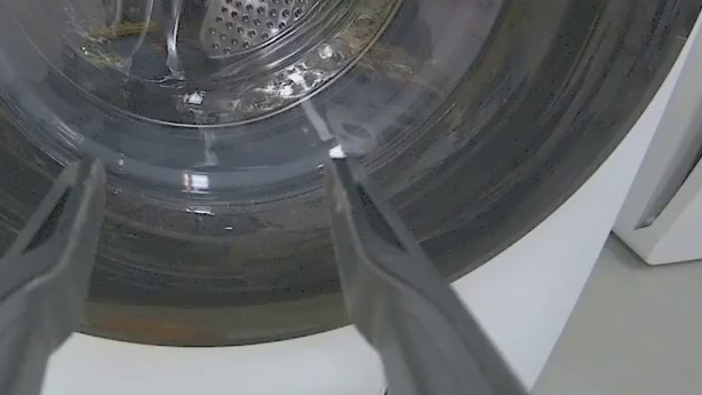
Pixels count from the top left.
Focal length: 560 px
Kindly provide the distance between the spot at (x=202, y=385) and the washing machine door located at (x=231, y=32). In m, please. Round it. Reply in plain English.
=> About 0.30 meters apart.
camera to the spot at (x=641, y=149) distance pls
In m, please. Round it. Reply in plain English.
=> Close to 0.45 meters.
Tell me: the spot at (x=279, y=317) or the spot at (x=225, y=13), which is nearer the camera? Reply in plain English.
=> the spot at (x=225, y=13)
in the picture how much farther away the spot at (x=202, y=385) is than the washing machine door located at (x=231, y=32)
In m, please. Round it. Reply in plain English.
=> 0.13 meters behind.
Find which of the spot at (x=439, y=111) and the spot at (x=598, y=352) lies farther from the camera. Reply in plain English.
=> Looks like the spot at (x=598, y=352).
Let me check the distance from the spot at (x=641, y=149) to the spot at (x=439, y=111). In m, please. Round it. Reply in plain English.
=> roughly 0.17 meters
What's the range from the camera to the spot at (x=137, y=97)? In m, please. Round it. Reply in plain English.
=> The depth is 0.33 meters.
